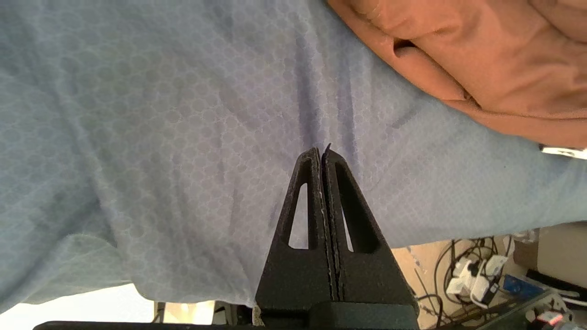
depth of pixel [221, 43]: 0.180 metres
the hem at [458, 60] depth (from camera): 0.236 metres
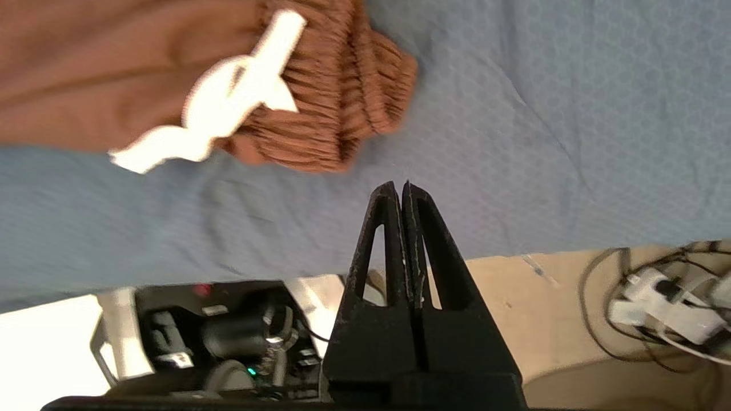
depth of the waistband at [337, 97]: 0.156 metres
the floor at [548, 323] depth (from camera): 0.924 metres
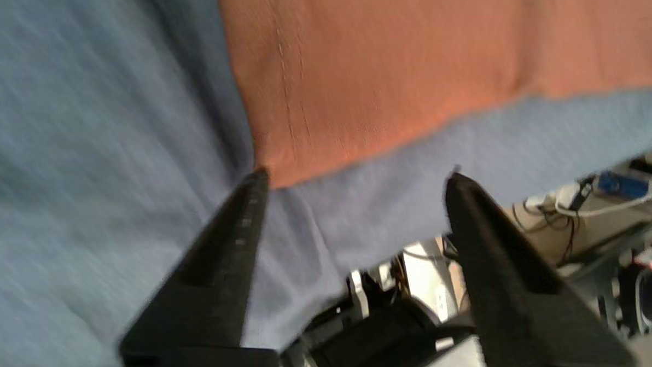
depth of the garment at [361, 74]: 0.136 metres
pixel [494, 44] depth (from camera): 0.161 metres
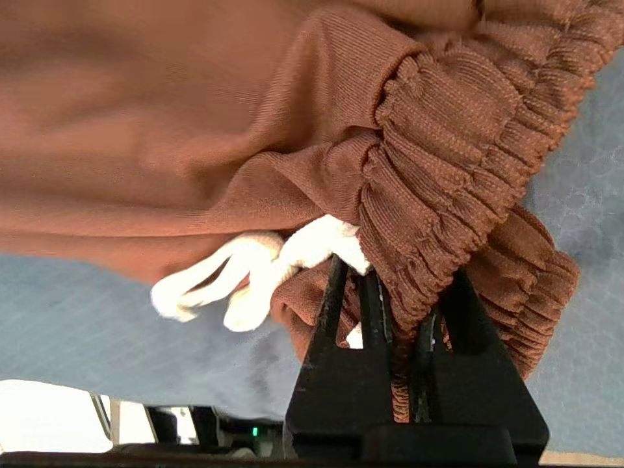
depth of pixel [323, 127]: 0.125 metres
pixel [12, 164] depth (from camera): 0.159 metres
